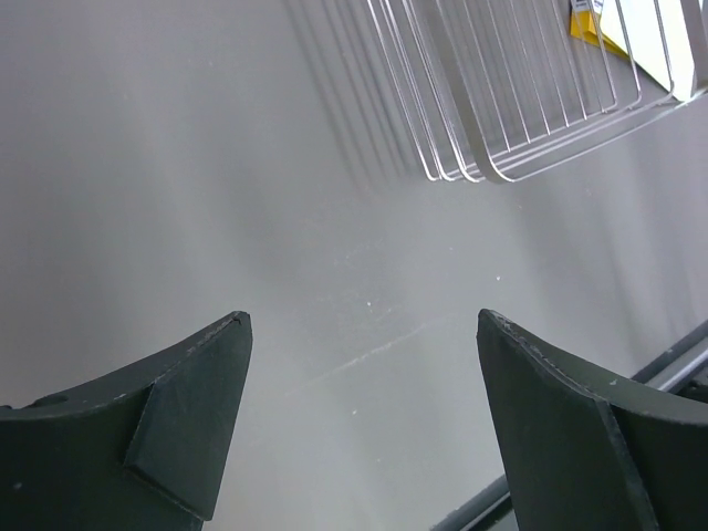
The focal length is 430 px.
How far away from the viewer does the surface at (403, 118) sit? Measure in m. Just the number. 0.386
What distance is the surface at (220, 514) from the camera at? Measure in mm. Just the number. 319
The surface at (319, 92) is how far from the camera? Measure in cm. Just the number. 35.1
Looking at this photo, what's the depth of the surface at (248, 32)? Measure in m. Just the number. 0.325
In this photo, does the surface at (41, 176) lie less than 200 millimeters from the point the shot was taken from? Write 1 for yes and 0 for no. 0
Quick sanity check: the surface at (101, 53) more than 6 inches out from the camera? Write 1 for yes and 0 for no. 1
